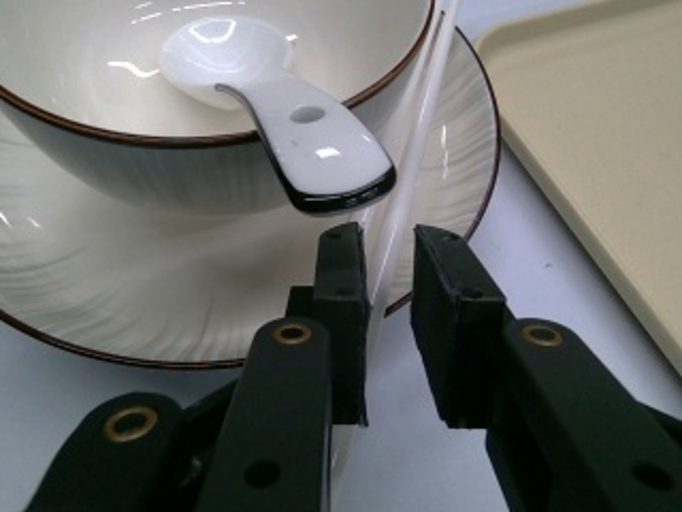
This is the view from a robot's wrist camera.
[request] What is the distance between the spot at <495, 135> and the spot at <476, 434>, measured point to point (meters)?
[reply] 0.093 m
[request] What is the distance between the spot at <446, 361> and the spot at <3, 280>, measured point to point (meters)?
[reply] 0.113 m
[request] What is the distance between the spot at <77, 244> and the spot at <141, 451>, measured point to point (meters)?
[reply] 0.110 m
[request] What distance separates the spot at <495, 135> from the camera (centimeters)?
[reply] 15.0 cm
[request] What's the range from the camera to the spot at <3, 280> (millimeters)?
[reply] 119 mm
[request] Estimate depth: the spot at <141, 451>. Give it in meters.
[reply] 0.054 m
